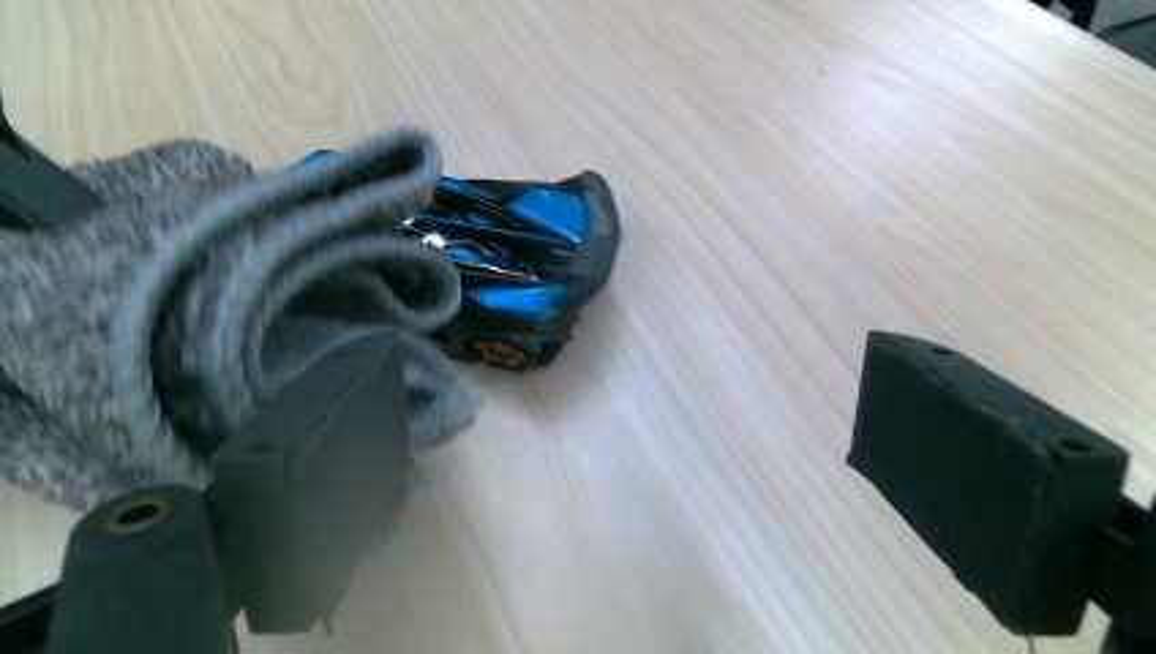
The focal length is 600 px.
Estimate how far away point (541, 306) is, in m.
0.185
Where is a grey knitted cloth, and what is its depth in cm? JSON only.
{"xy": [178, 301], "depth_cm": 9.4}
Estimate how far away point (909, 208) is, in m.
0.238
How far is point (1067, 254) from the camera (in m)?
0.223
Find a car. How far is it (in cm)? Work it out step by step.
Location: (527, 235)
Endpoints: (509, 180), (520, 370)
Size in pixels = sqrt((520 - 509)^2 + (370 - 180)^2) = 190 px
Actual size: about 6.9 cm
Depth = focal length * actual size / size in pixels = 600 * 6.9 / 190 = 21.8 cm
